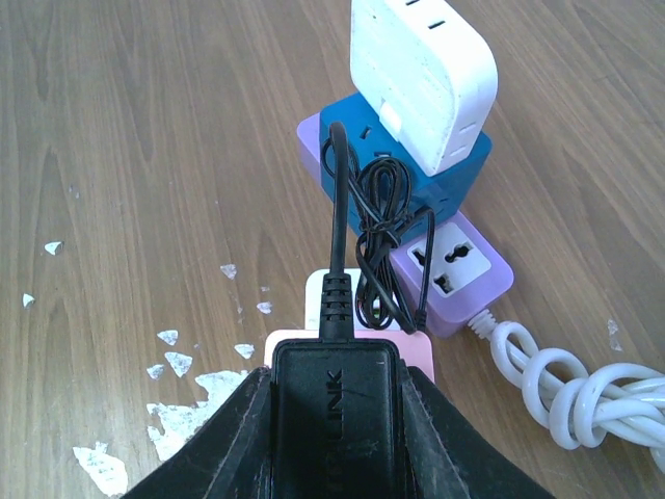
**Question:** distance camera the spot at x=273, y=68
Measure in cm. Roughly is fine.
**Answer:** Looks like 33 cm.

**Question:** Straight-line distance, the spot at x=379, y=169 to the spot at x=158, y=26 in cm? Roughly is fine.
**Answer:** Looks like 30 cm.

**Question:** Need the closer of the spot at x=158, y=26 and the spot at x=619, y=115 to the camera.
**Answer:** Closer: the spot at x=619, y=115

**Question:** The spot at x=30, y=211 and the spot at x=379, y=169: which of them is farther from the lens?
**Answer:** The spot at x=30, y=211, it's more distant.

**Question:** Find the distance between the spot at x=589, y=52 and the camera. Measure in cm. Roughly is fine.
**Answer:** Close to 32 cm.

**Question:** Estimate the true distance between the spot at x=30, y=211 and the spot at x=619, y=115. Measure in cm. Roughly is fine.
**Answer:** Roughly 42 cm.

